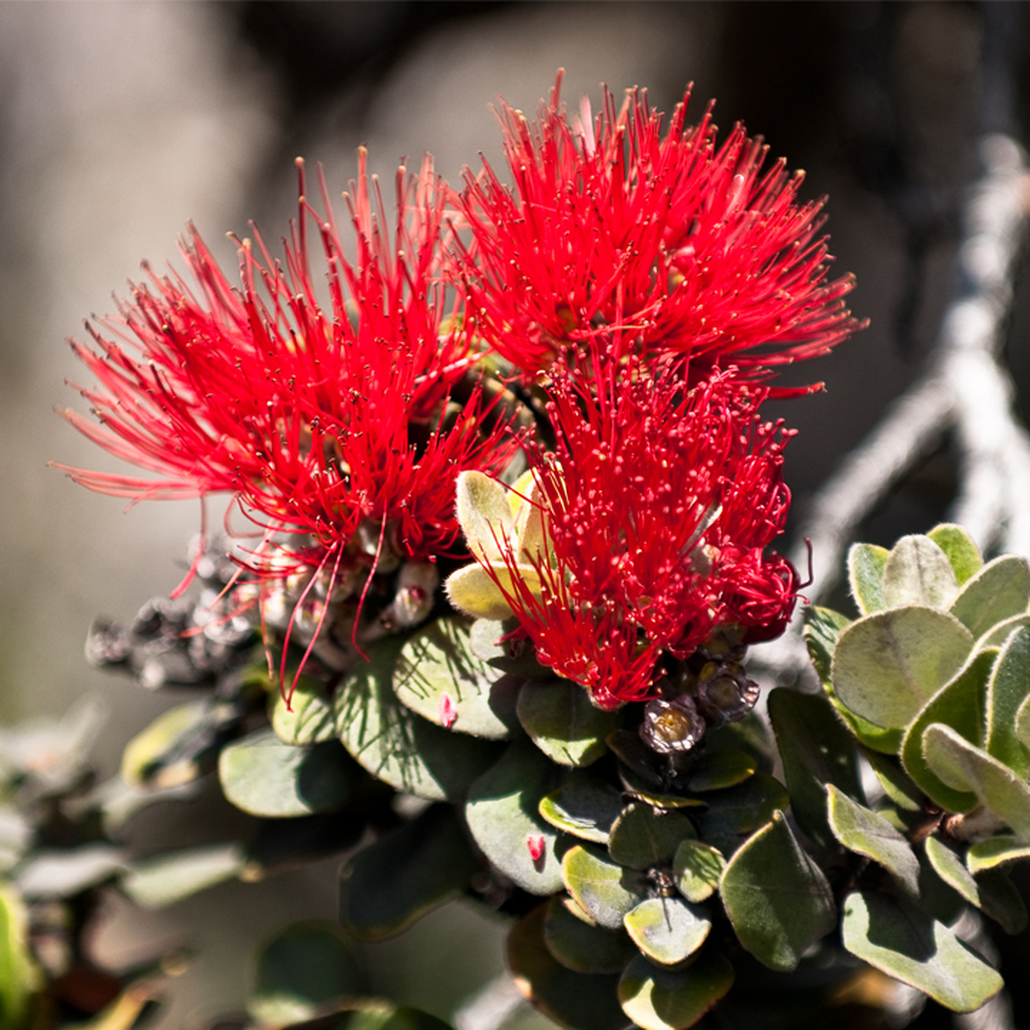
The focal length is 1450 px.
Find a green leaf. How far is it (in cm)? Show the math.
Position in the image: (404, 734)
Opposite edges: (344, 680), (465, 791)
Span in pixels = sqrt((465 - 344)^2 + (791 - 680)^2) = 164 px
Physical span ≈ 2.2 cm
Distance from the camera = focal length * physical span / span in pixels = 1450 * 2.2 / 164 = 19.5 cm
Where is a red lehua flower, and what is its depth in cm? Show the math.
Position in the image: (301, 384)
Opposite edges: (65, 414), (477, 388)
Span in pixels = sqrt((477 - 65)^2 + (414 - 388)^2) = 413 px
Physical span ≈ 5.7 cm
Distance from the camera = focal length * physical span / span in pixels = 1450 * 5.7 / 413 = 20.0 cm
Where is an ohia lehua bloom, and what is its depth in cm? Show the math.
Position in the image: (645, 243)
Opposite edges: (459, 206), (851, 283)
Span in pixels = sqrt((851 - 459)^2 + (283 - 206)^2) = 399 px
Physical span ≈ 5.6 cm
Distance from the camera = focal length * physical span / span in pixels = 1450 * 5.6 / 399 = 20.4 cm
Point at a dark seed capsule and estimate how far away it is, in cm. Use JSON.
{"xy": [727, 694], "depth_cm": 17.9}
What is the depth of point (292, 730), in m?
0.201
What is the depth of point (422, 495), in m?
0.199
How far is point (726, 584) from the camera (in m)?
0.179
